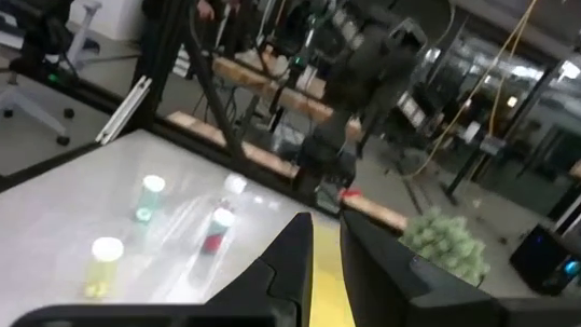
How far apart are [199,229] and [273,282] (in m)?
0.52

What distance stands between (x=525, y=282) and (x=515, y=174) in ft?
4.34

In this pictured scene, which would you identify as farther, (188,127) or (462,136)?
(462,136)

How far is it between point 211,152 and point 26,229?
417mm

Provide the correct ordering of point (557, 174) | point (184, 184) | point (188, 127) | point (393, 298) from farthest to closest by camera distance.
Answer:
point (557, 174) > point (188, 127) > point (184, 184) > point (393, 298)

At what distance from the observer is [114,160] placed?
2.095ft

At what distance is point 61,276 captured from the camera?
0.38m

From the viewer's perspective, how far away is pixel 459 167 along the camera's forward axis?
13.143 feet

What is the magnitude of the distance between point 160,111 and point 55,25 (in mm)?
285

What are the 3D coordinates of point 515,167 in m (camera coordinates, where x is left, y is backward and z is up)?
(-2.544, -3.832, -0.048)

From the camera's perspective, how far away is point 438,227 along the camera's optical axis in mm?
583

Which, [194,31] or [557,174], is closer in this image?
[194,31]

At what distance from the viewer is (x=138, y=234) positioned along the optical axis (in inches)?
19.28

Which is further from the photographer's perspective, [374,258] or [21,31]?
[21,31]

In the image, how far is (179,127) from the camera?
2.718 ft

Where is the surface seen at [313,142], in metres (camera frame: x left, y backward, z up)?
(-0.047, -0.708, 0.041)

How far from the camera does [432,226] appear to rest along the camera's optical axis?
23.28 inches

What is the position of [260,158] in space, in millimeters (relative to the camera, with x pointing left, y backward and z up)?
(73, -859, 13)

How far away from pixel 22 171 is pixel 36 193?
61 millimetres

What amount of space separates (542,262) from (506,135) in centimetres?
142.4

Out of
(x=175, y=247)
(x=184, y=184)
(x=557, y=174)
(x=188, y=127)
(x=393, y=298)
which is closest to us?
(x=393, y=298)

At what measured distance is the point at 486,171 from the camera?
3915 millimetres

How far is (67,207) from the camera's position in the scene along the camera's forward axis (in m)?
0.48
